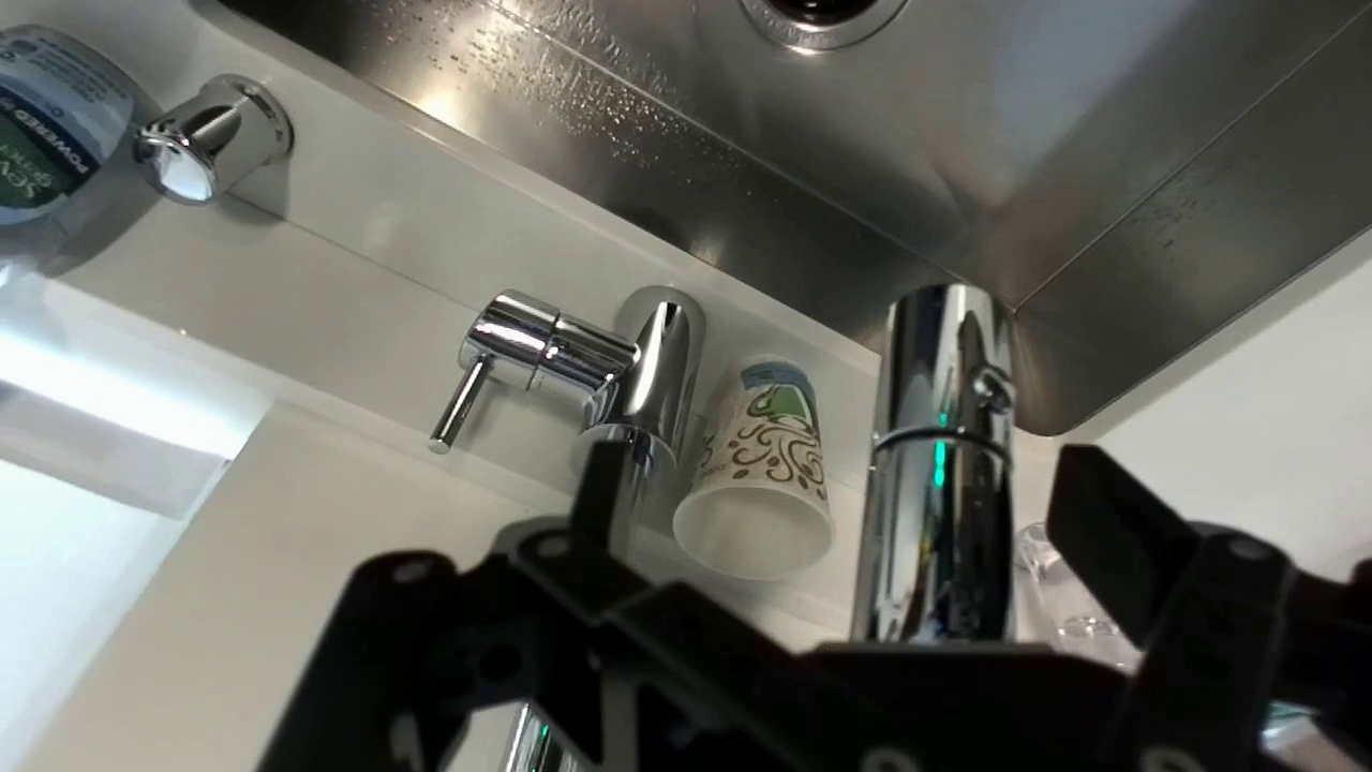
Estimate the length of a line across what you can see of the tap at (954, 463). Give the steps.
Actual size ≈ 2.7 cm
Opposite edges: (871, 463), (1010, 464)
Apparent size = √((1010 − 871)² + (464 − 463)²) = 139 px
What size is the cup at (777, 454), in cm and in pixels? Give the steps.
Actual size ≈ 12.5 cm
Opposite edges: (736, 576), (805, 376)
Apparent size = √((805 − 736)² + (576 − 376)²) = 212 px
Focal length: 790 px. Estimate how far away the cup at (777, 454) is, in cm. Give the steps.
Distance from the camera = focal length × actual size ÷ apparent size = 790 × 12.5 ÷ 212 = 46.6 cm
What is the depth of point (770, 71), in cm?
55.2
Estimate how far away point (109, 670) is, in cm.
32.4
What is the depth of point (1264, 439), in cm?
51.0
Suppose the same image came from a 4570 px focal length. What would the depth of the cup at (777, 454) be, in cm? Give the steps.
Distance from the camera = focal length × actual size ÷ apparent size = 4570 × 12.5 ÷ 212 = 269.5 cm
